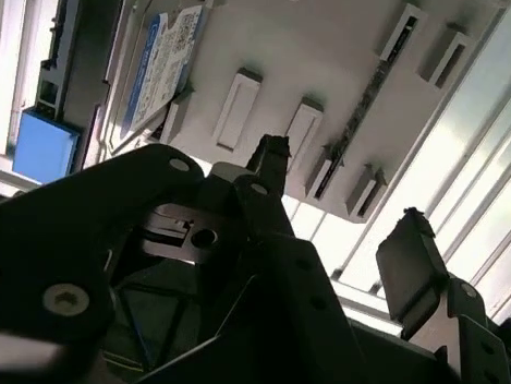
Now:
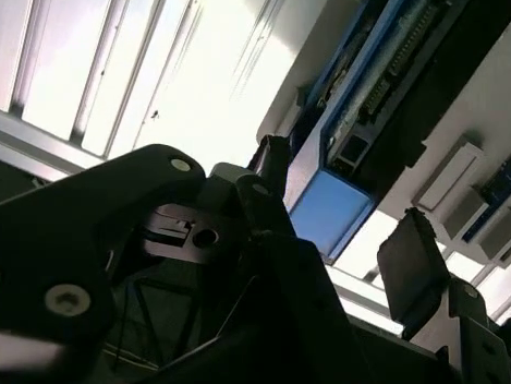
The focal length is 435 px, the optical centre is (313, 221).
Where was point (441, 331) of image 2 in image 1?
on the gripper
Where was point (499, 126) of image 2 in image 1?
[333, 86]
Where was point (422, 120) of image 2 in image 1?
[94, 61]
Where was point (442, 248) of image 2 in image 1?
[314, 210]
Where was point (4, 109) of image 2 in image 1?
out of view
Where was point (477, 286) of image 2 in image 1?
[359, 246]
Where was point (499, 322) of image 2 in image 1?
hidden
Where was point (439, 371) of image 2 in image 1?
on the gripper
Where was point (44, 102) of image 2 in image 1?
out of view
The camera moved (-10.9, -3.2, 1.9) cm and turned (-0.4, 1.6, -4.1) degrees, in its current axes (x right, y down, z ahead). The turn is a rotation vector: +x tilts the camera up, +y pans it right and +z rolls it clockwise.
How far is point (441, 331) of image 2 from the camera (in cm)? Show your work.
Match in image 1: it moves with the camera, so can't triangulate
Depth by eye ≈ 10.5 cm
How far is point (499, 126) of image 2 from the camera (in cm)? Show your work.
Match in image 1: (333, 86)
Lens distortion: small
With the camera's turn undone = (333, 86) rotated by (0.4, -1.6, 4.1) degrees = (331, 84)
Disparity in x = 331 - 499 = -168 px
Pixels from centre = 331 - 313 = 18 px
Depth = (focal length · move right - pixels from centre · move ahead) / disparity = (435 · (-10.9) - 18 · 1.9) / (-168) = (-4741.5 - 34.2) / (-168) = -4775.7 / (-168) = 28.4 cm
